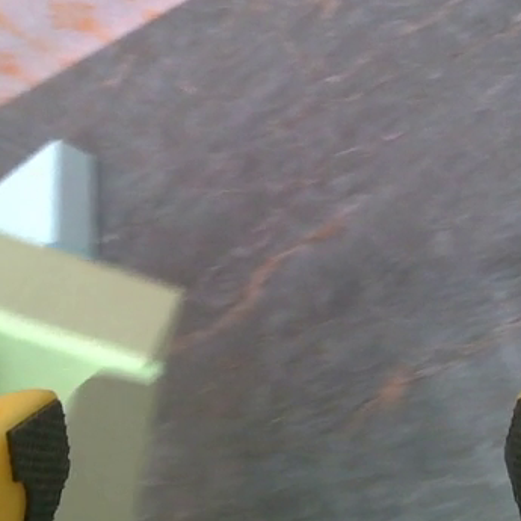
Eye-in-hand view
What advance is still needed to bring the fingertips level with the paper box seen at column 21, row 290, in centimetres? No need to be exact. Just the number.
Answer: 11
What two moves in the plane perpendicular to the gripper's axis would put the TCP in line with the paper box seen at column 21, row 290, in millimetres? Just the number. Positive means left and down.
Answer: [98, 56]
